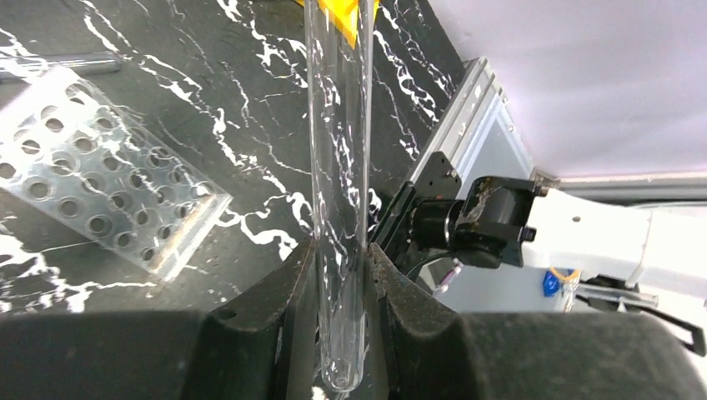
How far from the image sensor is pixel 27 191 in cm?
22.5

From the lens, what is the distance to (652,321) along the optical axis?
0.033 meters

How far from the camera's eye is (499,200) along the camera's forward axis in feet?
1.130

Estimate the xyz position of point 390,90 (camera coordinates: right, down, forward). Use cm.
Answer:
(5.2, -13.6, 43.2)

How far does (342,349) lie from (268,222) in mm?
215

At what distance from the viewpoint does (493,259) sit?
13.40 inches

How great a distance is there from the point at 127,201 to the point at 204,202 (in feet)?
0.180

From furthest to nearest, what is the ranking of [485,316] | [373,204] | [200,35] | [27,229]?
[373,204], [200,35], [27,229], [485,316]

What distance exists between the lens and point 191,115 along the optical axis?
28.7 centimetres

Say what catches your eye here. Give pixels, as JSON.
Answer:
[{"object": "clear test tube", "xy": [338, 167]}]

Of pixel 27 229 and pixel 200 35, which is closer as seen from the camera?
pixel 27 229

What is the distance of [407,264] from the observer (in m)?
0.435

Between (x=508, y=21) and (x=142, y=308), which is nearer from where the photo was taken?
(x=142, y=308)

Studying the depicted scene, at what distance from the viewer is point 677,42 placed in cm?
41.4

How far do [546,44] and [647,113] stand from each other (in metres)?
0.173

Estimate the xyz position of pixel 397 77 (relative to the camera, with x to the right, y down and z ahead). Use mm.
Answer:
(61, -154, 439)

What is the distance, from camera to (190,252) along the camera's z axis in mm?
287

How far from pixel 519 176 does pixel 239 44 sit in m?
0.522
